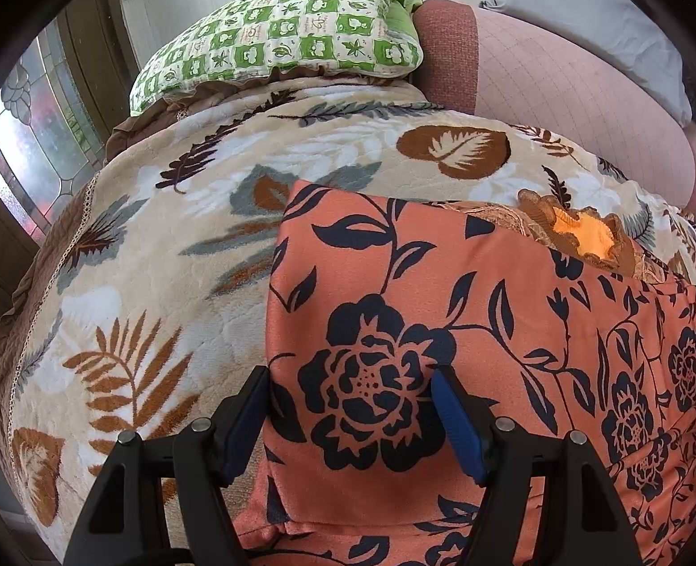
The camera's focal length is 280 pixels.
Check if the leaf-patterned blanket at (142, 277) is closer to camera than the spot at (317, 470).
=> no
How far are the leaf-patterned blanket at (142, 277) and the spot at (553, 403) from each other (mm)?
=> 281
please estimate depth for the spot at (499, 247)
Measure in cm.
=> 13.3
